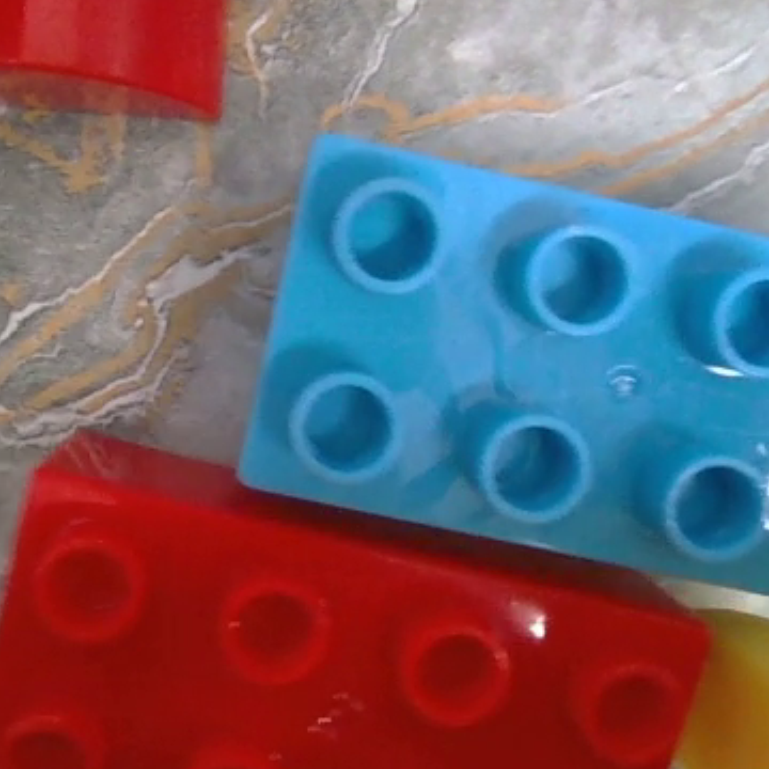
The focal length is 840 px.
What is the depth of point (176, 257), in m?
0.091
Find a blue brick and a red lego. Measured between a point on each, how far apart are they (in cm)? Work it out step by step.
Blue brick: pixel (509, 359), depth ≈ 7.2 cm
Red lego: pixel (233, 669), depth ≈ 6.8 cm
Offset in the image plane ≈ 3.4 cm
Depth offset = 7.2 − 6.8 = 0.4 cm
Straight-line distance = √(offset in the image plane² + depth offset²) = √(3.4² + 0.4²) = 3.4 cm
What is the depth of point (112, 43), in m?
0.073
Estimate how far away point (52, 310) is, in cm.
9.1
